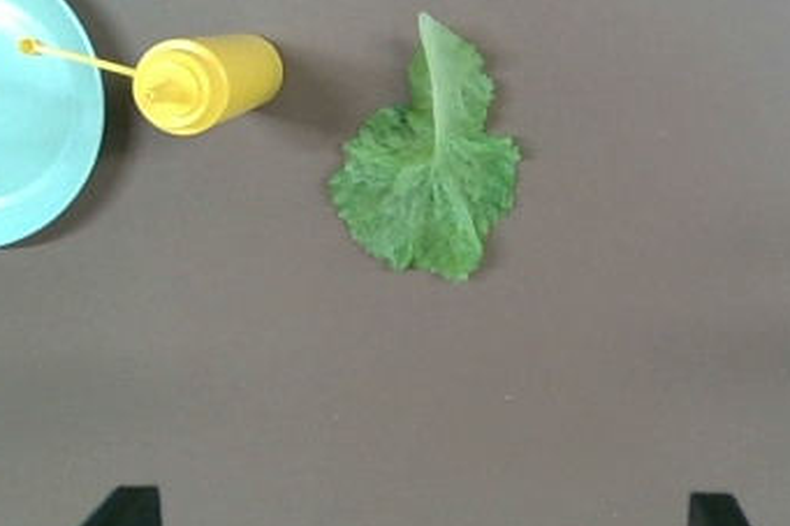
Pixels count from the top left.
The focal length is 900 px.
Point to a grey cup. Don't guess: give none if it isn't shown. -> none
how much distance between gripper fingers and the lettuce leaf
Roughly is fine. Spell it out. Don't guess: give none if it isn't shown. -> Seventeen inches
